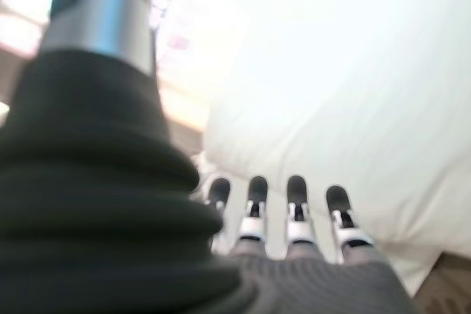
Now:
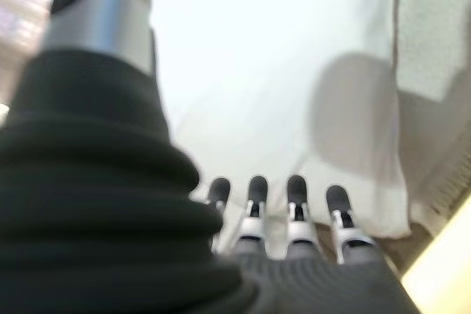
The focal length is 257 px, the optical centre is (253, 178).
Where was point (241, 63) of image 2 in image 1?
[362, 106]
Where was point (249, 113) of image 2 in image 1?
[373, 153]
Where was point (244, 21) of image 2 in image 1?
[365, 69]
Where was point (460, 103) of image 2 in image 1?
out of view
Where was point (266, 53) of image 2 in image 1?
[391, 96]
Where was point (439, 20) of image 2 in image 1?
out of view
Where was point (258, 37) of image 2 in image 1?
[381, 82]
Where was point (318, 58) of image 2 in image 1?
[455, 96]
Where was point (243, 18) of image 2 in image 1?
[364, 67]
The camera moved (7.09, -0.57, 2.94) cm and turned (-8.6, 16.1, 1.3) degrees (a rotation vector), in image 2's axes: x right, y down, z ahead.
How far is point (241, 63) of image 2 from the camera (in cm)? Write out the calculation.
In image 1: (362, 106)
Lens distortion: small
Without the rotation = (362, 106) rotated by (8.6, -16.1, -1.3) degrees = (285, 68)
Shift in x = 285 − 241 = 44 px
Pixels from centre = 285 − 253 = 32 px
Depth = (focal length × move right − pixels from centre × move ahead) ÷ shift = (257 × 7.09 − 32 × 2.94) ÷ 44 = (1822.13 − 94.08) ÷ 44 = 1728.05 ÷ 44 = 39.3 cm
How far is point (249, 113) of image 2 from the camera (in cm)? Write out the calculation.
In image 1: (373, 153)
Lens distortion: small
Without the rotation = (373, 153) rotated by (8.6, -16.1, -1.3) degrees = (294, 115)
Shift in x = 294 − 249 = 45 px
Pixels from centre = 294 − 253 = 41 px
Depth = (focal length × move right − pixels from centre × move ahead) ÷ shift = (257 × 7.09 − 41 × 2.94) ÷ 45 = (1822.13 − 120.54) ÷ 45 = 1701.59 ÷ 45 = 37.8 cm
